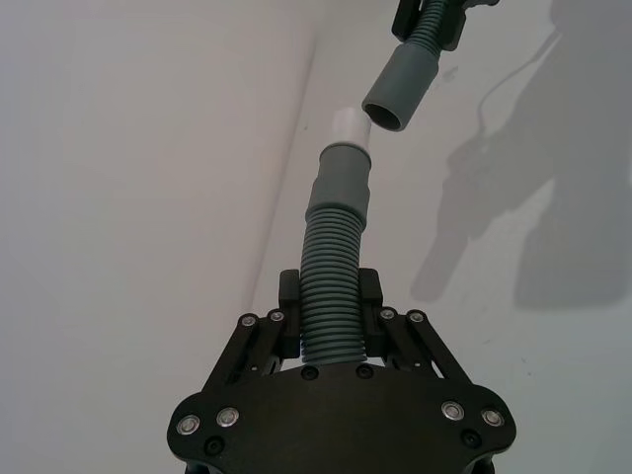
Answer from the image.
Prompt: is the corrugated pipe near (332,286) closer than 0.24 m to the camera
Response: Yes.

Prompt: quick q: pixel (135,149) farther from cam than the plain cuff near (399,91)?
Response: Yes.

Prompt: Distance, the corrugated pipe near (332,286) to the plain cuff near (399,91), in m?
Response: The real-world distance between the corrugated pipe near (332,286) and the plain cuff near (399,91) is approximately 0.106 m.

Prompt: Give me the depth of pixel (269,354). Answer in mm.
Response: The camera is separated from pixel (269,354) by 121 mm.

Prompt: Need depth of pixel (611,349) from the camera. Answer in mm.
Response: In this image, the depth of pixel (611,349) is roughly 168 mm.

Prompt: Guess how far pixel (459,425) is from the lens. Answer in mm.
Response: In this image, the depth of pixel (459,425) is roughly 92 mm.

